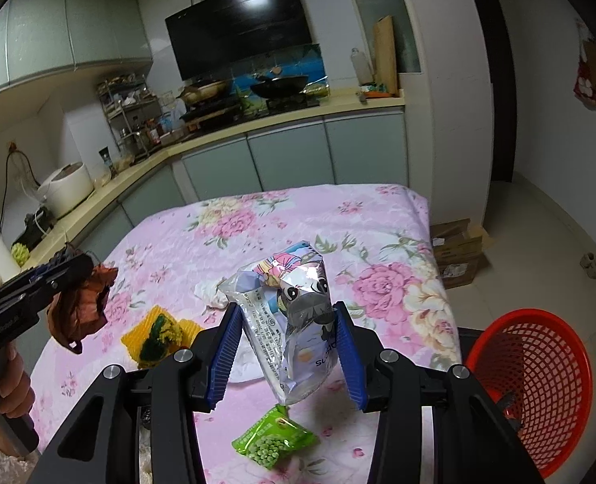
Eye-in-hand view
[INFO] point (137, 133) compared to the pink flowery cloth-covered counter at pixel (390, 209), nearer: pink flowery cloth-covered counter at pixel (390, 209)
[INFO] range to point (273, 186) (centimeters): 121.5
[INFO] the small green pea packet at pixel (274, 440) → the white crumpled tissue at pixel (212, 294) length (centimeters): 19.6
